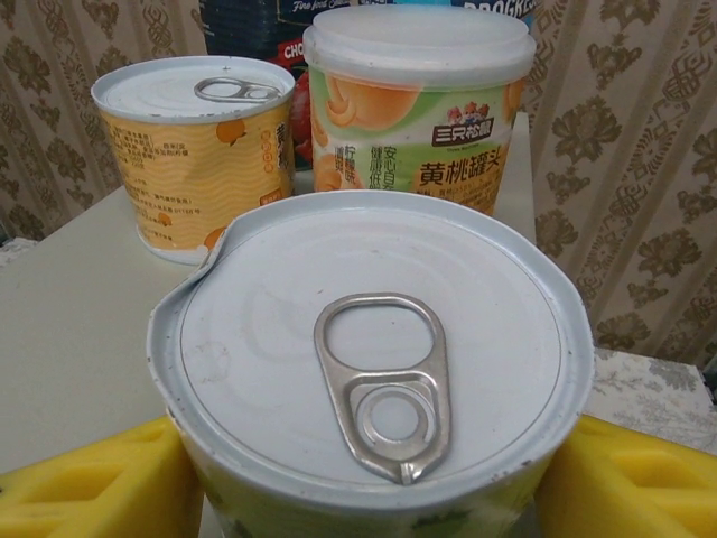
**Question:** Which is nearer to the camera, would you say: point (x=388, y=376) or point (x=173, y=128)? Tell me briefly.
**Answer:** Of point (x=173, y=128) and point (x=388, y=376), the one nearer the lens is point (x=388, y=376).

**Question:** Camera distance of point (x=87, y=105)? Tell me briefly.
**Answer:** The distance from the camera to point (x=87, y=105) is 595 millimeters.

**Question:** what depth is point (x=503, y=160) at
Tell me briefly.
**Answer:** Relative to the camera, point (x=503, y=160) sits at a depth of 156 millimeters.

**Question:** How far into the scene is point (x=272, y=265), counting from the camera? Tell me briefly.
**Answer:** From the viewpoint of this photo, point (x=272, y=265) is 84 millimeters away.

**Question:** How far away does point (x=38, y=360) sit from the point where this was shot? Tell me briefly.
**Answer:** The distance between the lens and point (x=38, y=360) is 139 millimeters.

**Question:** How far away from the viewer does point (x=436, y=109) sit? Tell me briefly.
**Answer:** The distance from the camera to point (x=436, y=109) is 125 millimeters.

